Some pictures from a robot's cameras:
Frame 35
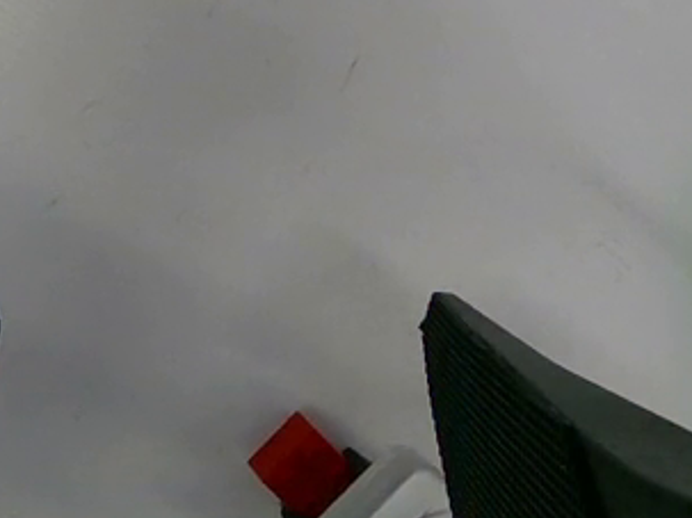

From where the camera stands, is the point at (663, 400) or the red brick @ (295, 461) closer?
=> The red brick @ (295, 461), it seems.
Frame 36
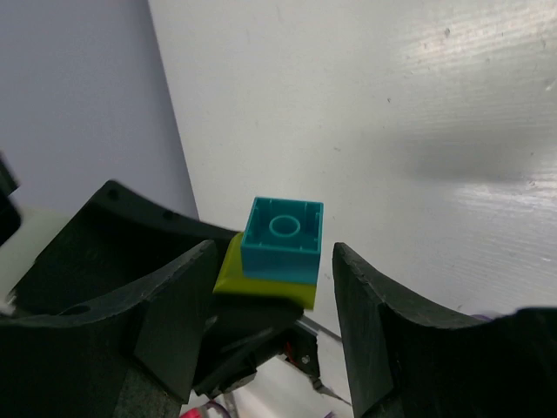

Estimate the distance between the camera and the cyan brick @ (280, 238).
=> Depth: 0.141 meters.
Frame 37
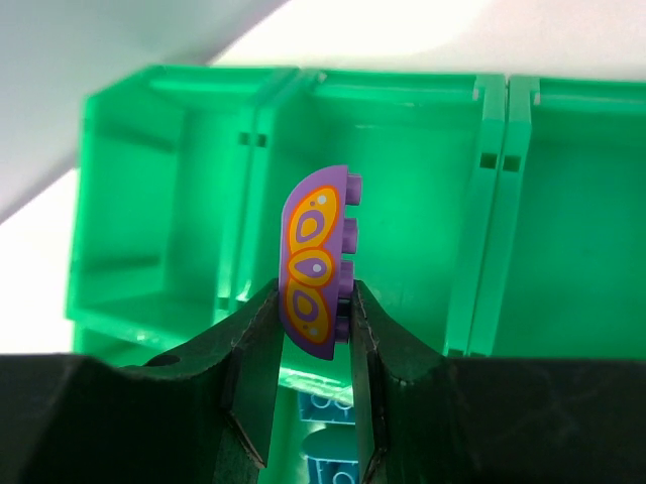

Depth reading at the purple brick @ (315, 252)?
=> 0.125 meters or so.
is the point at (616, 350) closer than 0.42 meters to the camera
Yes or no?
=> Yes.
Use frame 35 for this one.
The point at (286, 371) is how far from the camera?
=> It's about 0.393 meters away.
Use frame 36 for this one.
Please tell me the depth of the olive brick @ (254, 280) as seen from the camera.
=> 0.147 meters or so.
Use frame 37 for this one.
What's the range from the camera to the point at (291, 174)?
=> That's 0.225 meters.
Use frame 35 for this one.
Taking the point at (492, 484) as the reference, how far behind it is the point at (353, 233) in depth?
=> Roughly 0.275 meters farther from the camera.
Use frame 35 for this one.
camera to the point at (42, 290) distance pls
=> That's 0.337 meters.
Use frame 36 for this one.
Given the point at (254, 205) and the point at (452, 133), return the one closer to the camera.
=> The point at (254, 205) is the nearer one.
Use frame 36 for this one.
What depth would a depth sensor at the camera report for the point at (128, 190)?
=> It's about 0.194 meters away.
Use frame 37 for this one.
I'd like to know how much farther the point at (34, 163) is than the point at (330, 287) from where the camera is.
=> Around 0.187 meters deeper.
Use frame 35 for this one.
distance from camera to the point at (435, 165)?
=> I'd estimate 0.403 meters.
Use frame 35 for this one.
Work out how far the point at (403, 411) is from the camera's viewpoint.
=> Somewhere near 0.424 meters.
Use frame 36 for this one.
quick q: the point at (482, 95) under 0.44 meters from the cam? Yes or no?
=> Yes.
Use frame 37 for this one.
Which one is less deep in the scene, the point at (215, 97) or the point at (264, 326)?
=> The point at (264, 326), it seems.
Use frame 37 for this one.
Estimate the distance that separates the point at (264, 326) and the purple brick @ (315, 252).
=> Close to 0.031 meters.
